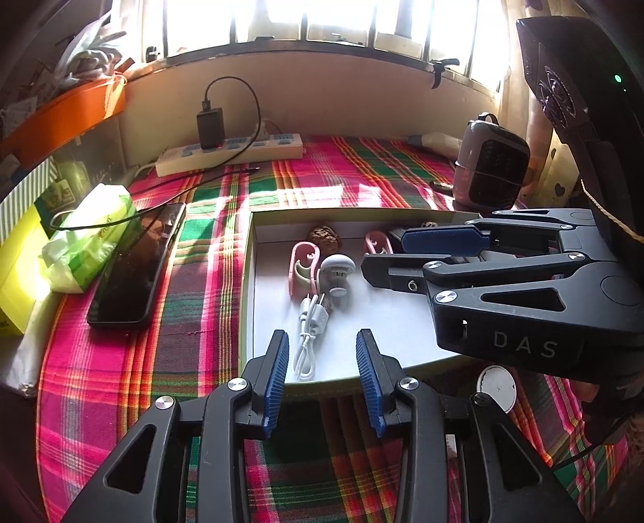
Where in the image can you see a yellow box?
(16, 274)

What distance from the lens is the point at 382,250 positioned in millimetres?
209

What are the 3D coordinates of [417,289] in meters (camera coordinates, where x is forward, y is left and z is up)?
(0.106, -0.043, -0.007)

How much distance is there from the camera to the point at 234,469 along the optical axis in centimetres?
4.3

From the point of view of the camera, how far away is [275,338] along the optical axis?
0.109 m

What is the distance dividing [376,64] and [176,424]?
0.598 metres

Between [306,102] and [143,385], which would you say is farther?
[306,102]

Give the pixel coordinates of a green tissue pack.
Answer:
(93, 237)

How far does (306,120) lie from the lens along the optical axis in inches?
17.54

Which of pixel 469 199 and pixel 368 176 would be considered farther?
pixel 368 176

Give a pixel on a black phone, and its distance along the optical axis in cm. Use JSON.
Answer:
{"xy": [137, 266], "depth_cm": 18.6}

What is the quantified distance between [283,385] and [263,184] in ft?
0.889

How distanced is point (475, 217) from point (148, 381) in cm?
34.0

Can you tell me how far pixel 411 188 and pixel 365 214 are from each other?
6.19 inches

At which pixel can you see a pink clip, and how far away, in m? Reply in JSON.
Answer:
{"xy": [304, 266], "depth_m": 0.195}

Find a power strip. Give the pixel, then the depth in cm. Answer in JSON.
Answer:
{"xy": [230, 153], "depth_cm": 34.3}

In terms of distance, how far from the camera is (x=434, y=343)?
16.4cm

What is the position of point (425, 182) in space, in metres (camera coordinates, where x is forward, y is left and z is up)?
(0.359, -0.169, 0.147)

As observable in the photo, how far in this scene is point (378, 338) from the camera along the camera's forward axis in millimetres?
166

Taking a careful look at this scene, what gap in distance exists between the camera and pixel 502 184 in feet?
0.872

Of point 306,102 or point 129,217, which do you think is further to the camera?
point 306,102

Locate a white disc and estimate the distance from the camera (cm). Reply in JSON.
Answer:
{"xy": [496, 387], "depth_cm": 11.0}

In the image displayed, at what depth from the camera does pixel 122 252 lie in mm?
196
